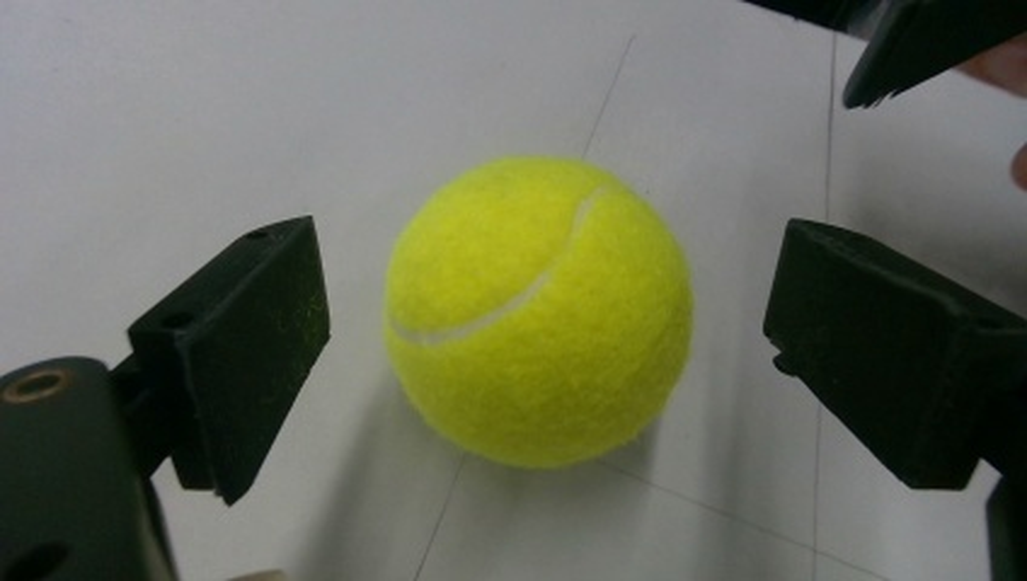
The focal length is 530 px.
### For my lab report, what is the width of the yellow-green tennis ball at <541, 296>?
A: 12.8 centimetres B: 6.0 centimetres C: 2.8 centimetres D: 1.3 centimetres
B

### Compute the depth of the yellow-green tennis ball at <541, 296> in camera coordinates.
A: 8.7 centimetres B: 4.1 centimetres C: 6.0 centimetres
A

